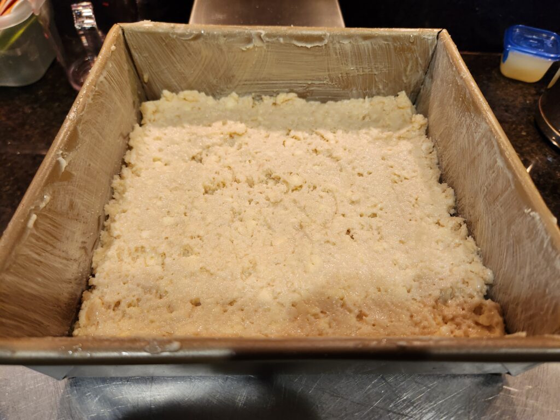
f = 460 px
From the viewpoint of this photo, the spot at (x=188, y=232) is 26.0 centimeters away.
The estimated depth of the pale cookie dough @ (x=285, y=226) from the camera is 26.5 centimeters.
Looking through the camera, the spot at (x=30, y=359) is about 17.9 centimeters away.
In camera coordinates, the spot at (x=182, y=346) has a depth of 18.1 centimeters.
